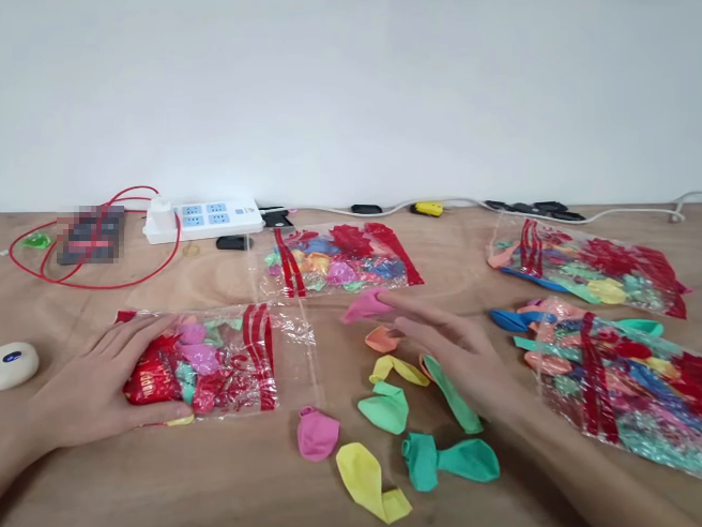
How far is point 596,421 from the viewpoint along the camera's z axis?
1.364 feet

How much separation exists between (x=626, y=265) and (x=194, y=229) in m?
0.64

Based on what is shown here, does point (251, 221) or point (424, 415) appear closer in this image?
point (424, 415)

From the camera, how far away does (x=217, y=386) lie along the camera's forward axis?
1.108 ft

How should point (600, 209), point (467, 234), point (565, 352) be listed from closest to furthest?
1. point (565, 352)
2. point (467, 234)
3. point (600, 209)

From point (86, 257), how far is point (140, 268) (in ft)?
0.29

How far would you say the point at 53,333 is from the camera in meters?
0.37

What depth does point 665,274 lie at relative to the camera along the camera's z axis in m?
0.59

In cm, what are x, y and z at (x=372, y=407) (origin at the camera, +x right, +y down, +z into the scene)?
(1.6, 18.4, 37.9)

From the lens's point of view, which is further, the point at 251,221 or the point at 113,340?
the point at 251,221

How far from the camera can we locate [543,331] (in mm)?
482

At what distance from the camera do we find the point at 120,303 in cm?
41.1

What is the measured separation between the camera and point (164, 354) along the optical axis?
0.34 meters

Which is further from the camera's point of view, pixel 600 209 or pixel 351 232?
pixel 600 209

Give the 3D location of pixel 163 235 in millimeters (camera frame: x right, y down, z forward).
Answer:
(-292, -55, 483)

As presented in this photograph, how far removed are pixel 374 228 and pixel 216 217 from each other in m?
0.26

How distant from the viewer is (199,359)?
35.0 centimetres

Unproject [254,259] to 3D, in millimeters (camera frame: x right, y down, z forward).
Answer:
(-144, -7, 494)

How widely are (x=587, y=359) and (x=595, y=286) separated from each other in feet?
0.57

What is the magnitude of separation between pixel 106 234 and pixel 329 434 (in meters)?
0.49

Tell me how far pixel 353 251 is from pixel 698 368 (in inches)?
15.50

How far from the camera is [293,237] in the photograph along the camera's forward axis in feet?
1.69

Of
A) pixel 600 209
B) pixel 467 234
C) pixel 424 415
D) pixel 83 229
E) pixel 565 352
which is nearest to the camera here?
pixel 424 415
